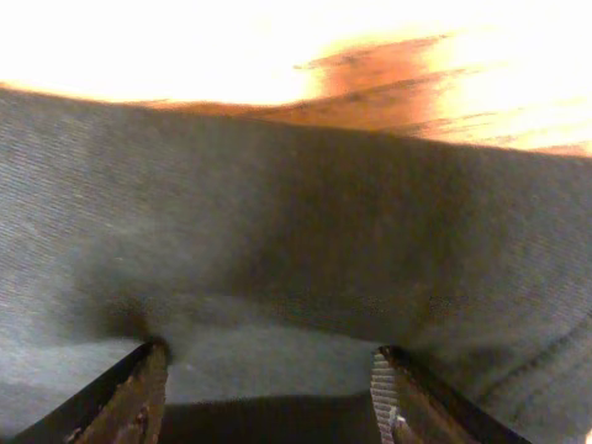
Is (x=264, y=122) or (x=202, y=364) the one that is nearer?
(x=264, y=122)

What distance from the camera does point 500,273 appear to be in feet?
0.285

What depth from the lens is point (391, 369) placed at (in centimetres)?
8.5

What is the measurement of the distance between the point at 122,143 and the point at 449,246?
6.8 cm

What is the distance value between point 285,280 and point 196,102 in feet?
0.145

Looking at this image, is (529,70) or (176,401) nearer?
(529,70)

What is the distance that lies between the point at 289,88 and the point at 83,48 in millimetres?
46

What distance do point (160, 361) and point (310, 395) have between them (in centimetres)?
4.2

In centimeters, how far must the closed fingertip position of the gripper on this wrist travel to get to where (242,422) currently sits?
3.2

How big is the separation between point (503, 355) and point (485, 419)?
44 mm

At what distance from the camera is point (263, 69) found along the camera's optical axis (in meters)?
0.086

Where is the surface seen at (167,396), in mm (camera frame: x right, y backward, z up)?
(-35, -107, -48)

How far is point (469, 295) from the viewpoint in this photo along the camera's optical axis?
8.8cm

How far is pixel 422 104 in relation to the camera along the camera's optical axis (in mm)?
88

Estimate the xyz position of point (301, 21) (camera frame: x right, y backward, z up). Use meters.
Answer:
(0.001, -0.082, 0.041)

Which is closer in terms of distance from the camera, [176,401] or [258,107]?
[258,107]

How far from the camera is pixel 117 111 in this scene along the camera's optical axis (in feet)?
0.243

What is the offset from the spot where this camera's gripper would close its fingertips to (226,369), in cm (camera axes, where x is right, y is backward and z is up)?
(-1.1, -0.8, -0.4)

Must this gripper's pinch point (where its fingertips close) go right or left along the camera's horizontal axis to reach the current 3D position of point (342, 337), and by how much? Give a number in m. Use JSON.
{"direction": "right", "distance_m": 0.018}

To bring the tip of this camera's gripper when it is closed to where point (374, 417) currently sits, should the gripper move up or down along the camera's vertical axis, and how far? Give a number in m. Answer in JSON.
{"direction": "down", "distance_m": 0.021}

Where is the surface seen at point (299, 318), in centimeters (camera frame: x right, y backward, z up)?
(0.1, -9.1, -2.2)

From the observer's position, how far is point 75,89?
87 mm

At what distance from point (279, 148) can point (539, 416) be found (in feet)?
0.329

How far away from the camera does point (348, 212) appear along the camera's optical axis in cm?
8.0

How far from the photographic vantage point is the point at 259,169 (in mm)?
77
